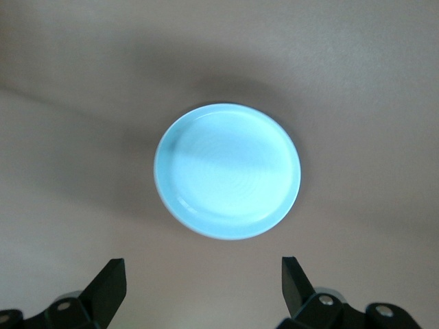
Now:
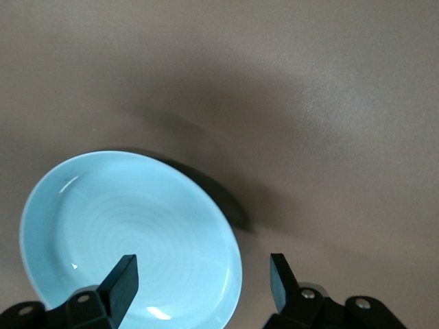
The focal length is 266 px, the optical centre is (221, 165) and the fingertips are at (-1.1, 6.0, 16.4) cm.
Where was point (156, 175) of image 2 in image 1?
[240, 118]
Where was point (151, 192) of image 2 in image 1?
[236, 130]
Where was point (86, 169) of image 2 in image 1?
[191, 121]
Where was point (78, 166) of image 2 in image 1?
[187, 120]
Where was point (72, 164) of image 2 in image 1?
[184, 118]
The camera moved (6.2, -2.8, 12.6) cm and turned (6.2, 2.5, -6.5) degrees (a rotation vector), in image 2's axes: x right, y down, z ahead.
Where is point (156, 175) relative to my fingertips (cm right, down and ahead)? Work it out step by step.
Match in image 1: (240, 118)
Lens distortion: small
Corrected for the turn = (240, 118) rotated by (-6.2, -2.5, 6.5) degrees = (232, 149)
Shift in x = 232 - 156 = 76 px
Pixels from centre = 232 - 221 = 11 px
Depth = (focal length * move right - pixels from centre * move ahead) / shift = (266 * 6.2 - 11 * 12.6) / 76 = (1649.2 - 138.6) / 76 = 1510.6 / 76 = 19.9 cm
Right of the camera = (x - centre x) * depth / focal length = (156 - 221) * 19.9 / 266 = -4.9 cm
Down from the camera = (y - centre y) * depth / focal length = (175 - 165) * 19.9 / 266 = 0.7 cm
From the fingertips = (right, down, depth) - fingertips = (-4.9, 0.7, 19.9) - (-1.1, 6.0, 16.4) = (-3.8, -5.3, 3.5) cm
Would the fingertips close on that exact spot? no
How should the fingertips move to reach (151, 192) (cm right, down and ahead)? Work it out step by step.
Match in image 1: (236, 130)
Lens distortion: small
Corrected for the turn = (236, 130) rotated by (-6.2, -2.5, 6.5) degrees = (227, 160)
Shift in x = 227 - 151 = 76 px
Pixels from centre = 227 - 221 = 6 px
Depth = (focal length * move right - pixels from centre * move ahead) / shift = (266 * 6.2 - 6 * 12.6) / 76 = (1649.2 - 75.6) / 76 = 1573.6 / 76 = 20.7 cm
Right of the camera = (x - centre x) * depth / focal length = (151 - 221) * 20.7 / 266 = -5.4 cm
Down from the camera = (y - centre y) * depth / focal length = (192 - 165) * 20.7 / 266 = 2.1 cm
From the fingertips = (right, down, depth) - fingertips = (-5.4, 2.1, 20.7) - (-1.1, 6.0, 16.4) = (-4.3, -3.9, 4.3) cm
Would the fingertips close on that exact spot? no
